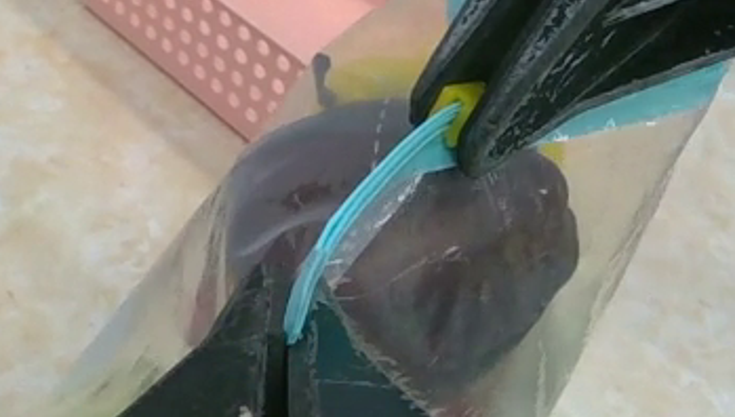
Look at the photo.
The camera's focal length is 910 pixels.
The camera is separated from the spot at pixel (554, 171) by 200 millimetres.
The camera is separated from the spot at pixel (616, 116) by 205 millimetres.
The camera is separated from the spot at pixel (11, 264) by 423 millimetres.
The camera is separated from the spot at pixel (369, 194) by 154 millimetres.
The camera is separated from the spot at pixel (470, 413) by 200 millimetres.
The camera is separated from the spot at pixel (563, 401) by 453 millimetres.
